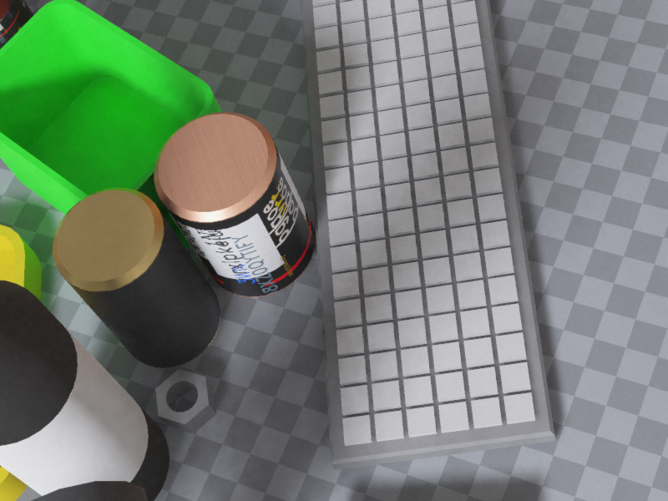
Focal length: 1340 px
depth order the spot at pixel <182, 43> vs the can at <235, 203> - farther ... The spot at pixel <182, 43>
straight-line distance the spot at pixel <199, 183> to the spot at pixel <306, 114> ... 0.16 m
camera-to-keyboard at <418, 235> distance ... 0.83 m
which farther the nut at <176, 389> vs the spot at pixel <167, 47> ... The spot at pixel <167, 47>
less depth (the spot at pixel <306, 114> vs the spot at pixel <199, 183>) ... The spot at pixel <199, 183>
